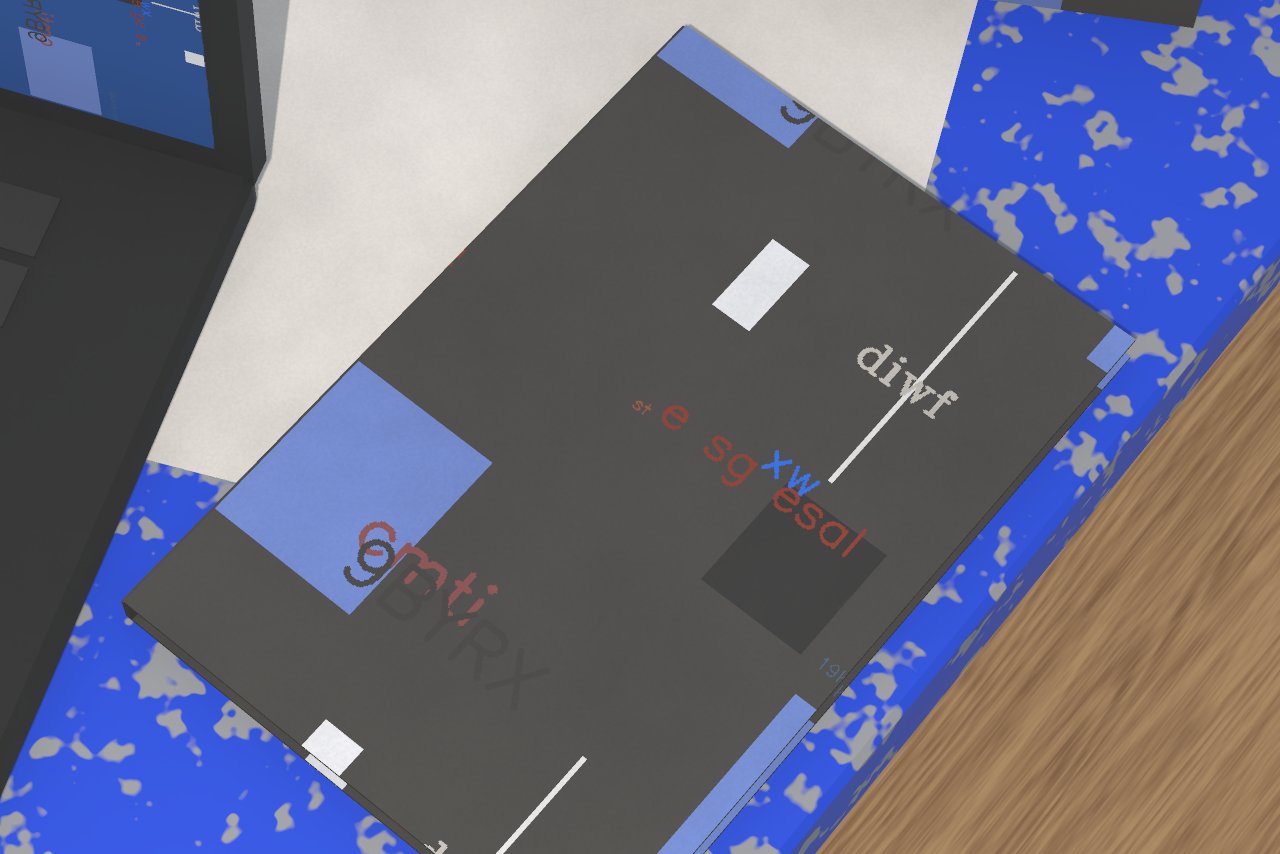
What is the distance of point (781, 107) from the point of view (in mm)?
782

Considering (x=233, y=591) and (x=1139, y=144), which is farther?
(x=1139, y=144)

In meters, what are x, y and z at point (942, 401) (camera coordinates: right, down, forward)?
(0.068, -0.006, 0.749)

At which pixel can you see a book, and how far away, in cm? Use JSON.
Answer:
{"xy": [632, 480], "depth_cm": 73.9}

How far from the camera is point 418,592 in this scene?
28.63 inches

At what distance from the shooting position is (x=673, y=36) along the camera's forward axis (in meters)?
0.792

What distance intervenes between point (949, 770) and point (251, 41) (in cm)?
80.0

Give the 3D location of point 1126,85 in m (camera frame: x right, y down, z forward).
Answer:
(0.116, -0.082, 0.797)

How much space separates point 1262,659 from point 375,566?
836mm

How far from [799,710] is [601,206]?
5.19 inches

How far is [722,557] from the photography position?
73.1cm

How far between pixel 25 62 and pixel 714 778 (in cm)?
22.7

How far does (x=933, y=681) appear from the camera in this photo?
73.5cm

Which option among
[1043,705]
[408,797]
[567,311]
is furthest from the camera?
[1043,705]

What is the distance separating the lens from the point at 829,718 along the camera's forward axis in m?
0.725

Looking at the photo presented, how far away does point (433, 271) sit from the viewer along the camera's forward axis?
77.3 centimetres

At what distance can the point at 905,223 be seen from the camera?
769 mm

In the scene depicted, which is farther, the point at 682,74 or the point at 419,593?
the point at 682,74
